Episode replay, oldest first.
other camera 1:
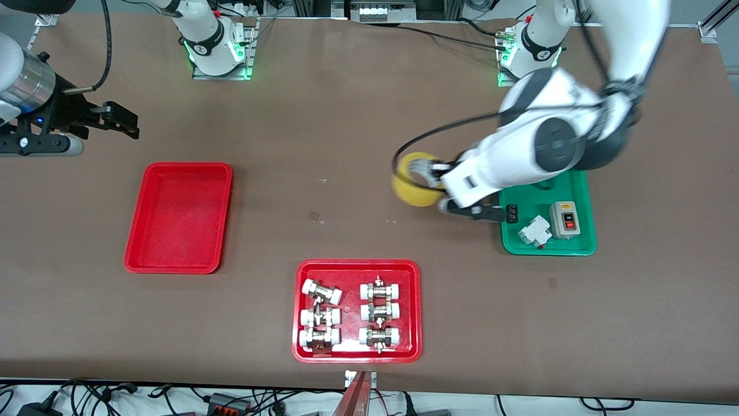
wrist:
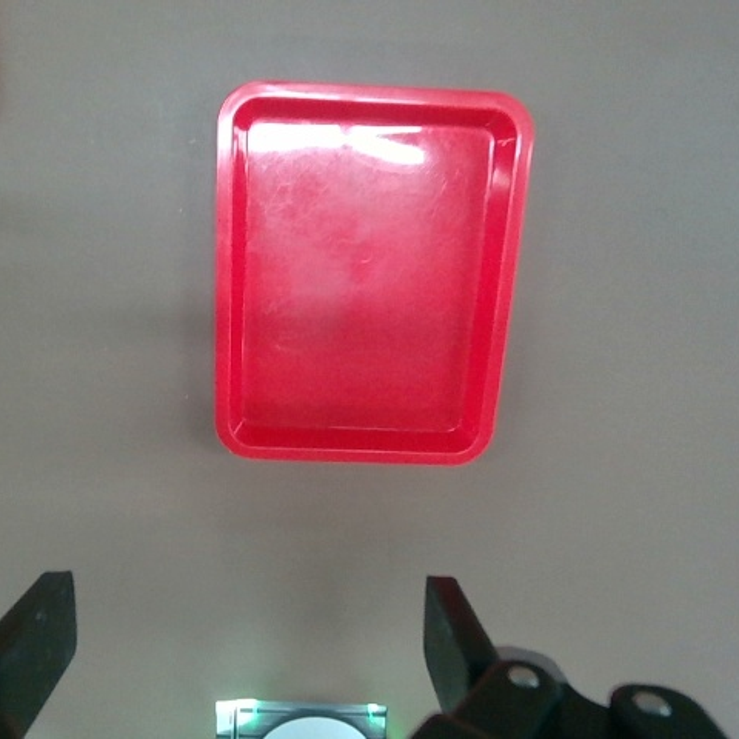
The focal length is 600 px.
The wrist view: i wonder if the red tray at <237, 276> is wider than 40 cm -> No
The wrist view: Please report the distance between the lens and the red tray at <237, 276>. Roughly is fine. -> About 54 cm
